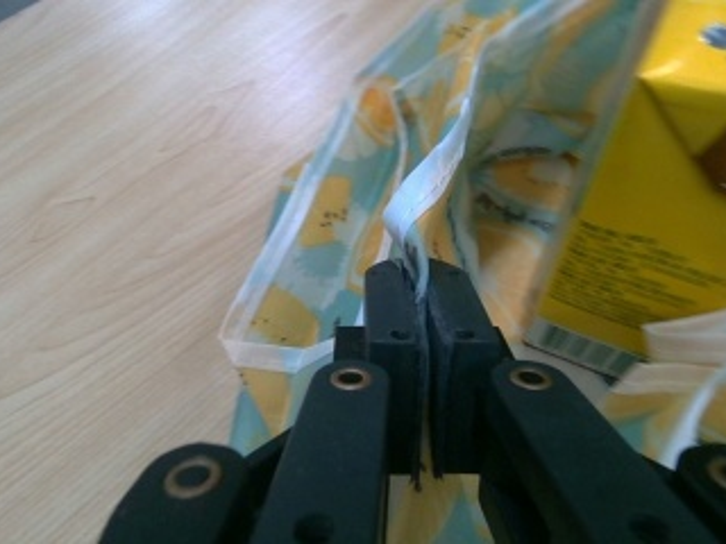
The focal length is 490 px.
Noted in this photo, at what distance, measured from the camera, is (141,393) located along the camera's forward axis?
0.569 feet

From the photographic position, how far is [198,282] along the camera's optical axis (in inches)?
7.72

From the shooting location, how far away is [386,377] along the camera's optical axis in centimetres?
7.3

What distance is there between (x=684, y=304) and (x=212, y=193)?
0.598 feet

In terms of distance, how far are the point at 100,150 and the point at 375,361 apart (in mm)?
223

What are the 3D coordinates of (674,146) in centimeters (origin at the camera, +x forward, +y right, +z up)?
(8.6, 5.5, 2.2)

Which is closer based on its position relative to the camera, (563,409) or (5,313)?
(563,409)

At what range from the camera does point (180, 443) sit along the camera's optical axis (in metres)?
0.163

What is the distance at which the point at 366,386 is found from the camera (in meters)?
0.070

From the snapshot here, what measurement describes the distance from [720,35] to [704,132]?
16 millimetres

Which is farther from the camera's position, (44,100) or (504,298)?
(44,100)

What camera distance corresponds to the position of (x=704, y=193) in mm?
90

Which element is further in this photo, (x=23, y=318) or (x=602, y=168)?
(x=23, y=318)

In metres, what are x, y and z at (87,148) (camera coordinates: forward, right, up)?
(0.245, -0.138, 0.062)

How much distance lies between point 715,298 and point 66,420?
7.79 inches

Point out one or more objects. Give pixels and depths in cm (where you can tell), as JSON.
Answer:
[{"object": "carton", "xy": [697, 171], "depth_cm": 8.7}, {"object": "white hem", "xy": [425, 193]}]

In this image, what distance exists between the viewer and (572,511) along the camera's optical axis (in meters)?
0.049

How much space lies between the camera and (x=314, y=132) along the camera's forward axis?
23.4cm
